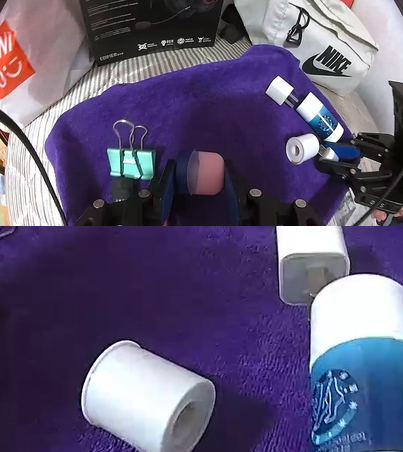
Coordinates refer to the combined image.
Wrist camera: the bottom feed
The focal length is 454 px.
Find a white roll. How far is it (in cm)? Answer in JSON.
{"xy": [149, 401], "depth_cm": 12.5}
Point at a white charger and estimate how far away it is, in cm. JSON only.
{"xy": [311, 253], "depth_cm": 15.2}
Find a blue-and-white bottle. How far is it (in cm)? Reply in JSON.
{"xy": [374, 407], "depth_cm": 10.7}
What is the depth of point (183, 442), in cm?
13.5
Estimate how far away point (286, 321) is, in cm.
16.9
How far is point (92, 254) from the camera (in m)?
0.209
